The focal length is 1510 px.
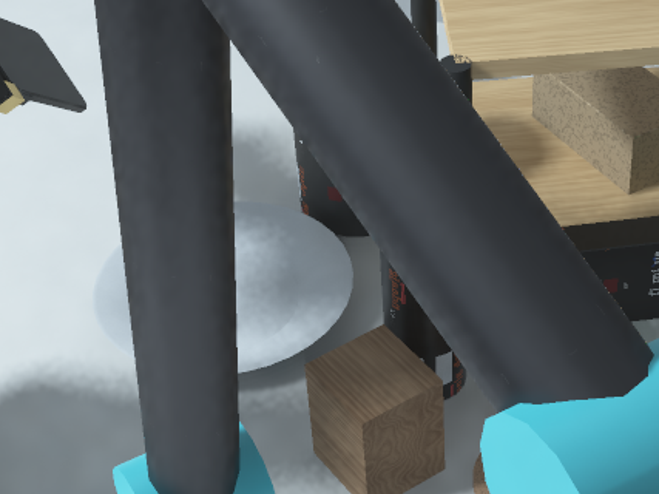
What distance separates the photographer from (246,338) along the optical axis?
41.06 inches

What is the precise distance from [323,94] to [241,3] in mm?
38

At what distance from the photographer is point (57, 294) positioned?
109.8 centimetres

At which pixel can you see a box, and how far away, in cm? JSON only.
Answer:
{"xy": [635, 261], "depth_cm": 99.9}

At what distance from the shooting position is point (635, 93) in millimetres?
1127

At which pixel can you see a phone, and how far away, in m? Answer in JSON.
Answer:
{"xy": [28, 62], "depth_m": 1.091}

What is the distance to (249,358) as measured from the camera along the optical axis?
3.326 feet

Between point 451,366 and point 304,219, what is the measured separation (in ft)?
0.650

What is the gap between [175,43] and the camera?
1.759ft

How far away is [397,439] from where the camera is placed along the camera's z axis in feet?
2.952

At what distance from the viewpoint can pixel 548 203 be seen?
1.119m

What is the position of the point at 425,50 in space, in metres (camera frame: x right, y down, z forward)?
(0.029, -0.060, 0.456)

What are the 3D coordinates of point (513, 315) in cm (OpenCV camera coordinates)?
(5.3, 2.0, 43.3)

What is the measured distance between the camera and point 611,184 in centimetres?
113.1
